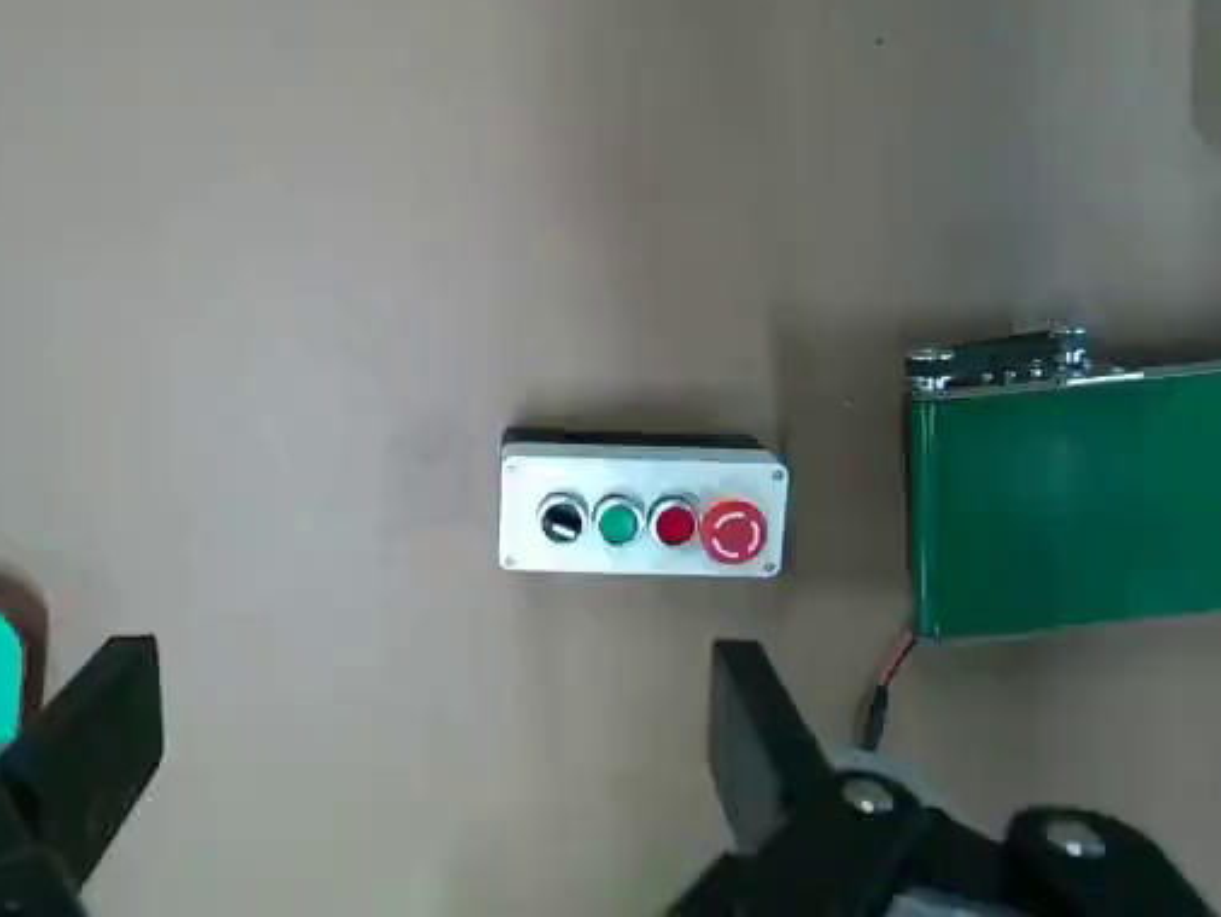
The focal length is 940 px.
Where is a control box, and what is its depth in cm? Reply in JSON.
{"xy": [645, 510], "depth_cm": 55.3}
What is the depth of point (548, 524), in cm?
54.1
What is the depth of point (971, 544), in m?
0.56
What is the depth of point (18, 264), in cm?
59.8
